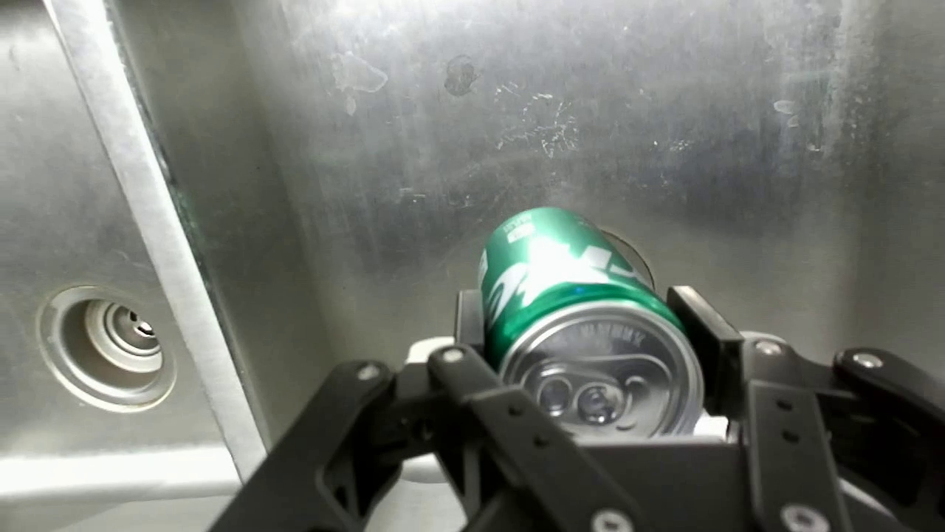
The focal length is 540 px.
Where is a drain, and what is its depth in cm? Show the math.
Location: (109, 363)
Edge pixels: (60, 293), (147, 407)
Span in pixels = sqrt((147 - 60)^2 + (407 - 293)^2) = 143 px
Physical span: about 11.7 cm
Distance from the camera = focal length * physical span / span in pixels = 540 * 11.7 / 143 = 44.2 cm
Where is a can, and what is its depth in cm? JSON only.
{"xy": [588, 346], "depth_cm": 13.6}
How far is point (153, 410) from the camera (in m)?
0.466
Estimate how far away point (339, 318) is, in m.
0.401
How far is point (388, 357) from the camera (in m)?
0.414
